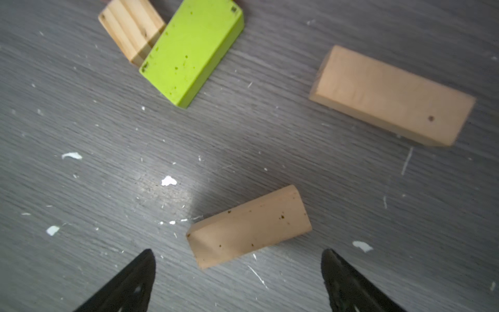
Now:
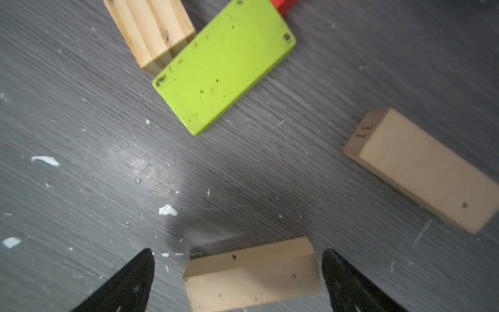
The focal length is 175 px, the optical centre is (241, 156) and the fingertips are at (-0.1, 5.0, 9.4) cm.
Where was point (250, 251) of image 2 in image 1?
[243, 205]
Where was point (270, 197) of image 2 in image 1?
[253, 153]
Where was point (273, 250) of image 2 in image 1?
[262, 199]
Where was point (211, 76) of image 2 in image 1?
[182, 54]
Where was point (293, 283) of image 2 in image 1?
[283, 224]
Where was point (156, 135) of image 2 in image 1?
[151, 117]
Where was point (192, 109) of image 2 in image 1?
[171, 84]
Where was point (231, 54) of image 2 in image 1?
[194, 34]
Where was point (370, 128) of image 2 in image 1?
[322, 68]
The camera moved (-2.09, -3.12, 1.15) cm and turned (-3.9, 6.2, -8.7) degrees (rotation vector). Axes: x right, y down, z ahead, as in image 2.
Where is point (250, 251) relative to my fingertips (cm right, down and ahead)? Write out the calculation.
Same point in image 1: (243, 205)
Lens distortion: small
Corrected for the turn = (243, 205) rotated by (3.9, -6.2, 8.7) degrees = (218, 191)
Disparity in y = 191 − 251 = -60 px
Pixels from centre = 191 − 156 = 35 px
Depth = (focal length × move down − pixels from centre × move ahead) / disparity = (175 × (-3.12) − 35 × 1.15) / (-60) = (-546 − 40.25) / (-60) = -586.25 / (-60) = 9.8 cm
Right of the camera ≈ 0.5 cm
Down from the camera ≈ 5.0 cm
Offset = (right, down, depth) − fingertips = (0.5, 5.0, 9.8) − (-0.1, 5.0, 9.4) = (0.6, 0.0, 0.4) cm
Between the fingers? yes
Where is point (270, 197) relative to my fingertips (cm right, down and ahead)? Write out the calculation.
Same point in image 1: (253, 153)
Lens distortion: small
Corrected for the turn = (253, 153) rotated by (3.9, -6.2, 8.7) degrees = (235, 142)
Disparity in y = 142 − 197 = -55 px
Pixels from centre = 142 − 156 = -14 px
Depth = (focal length × move down − pixels from centre × move ahead) / disparity = (175 × (-3.12) − (-14) × 1.15) / (-55) = (-546 − (-16.1)) / (-55) = -529.9 / (-55) = 9.6 cm
Right of the camera ≈ 1.6 cm
Down from the camera ≈ 2.1 cm
Offset = (right, down, depth) − fingertips = (1.6, 2.1, 9.6) − (-0.1, 5.0, 9.4) = (1.7, -2.9, 0.2) cm
Between the fingers? no
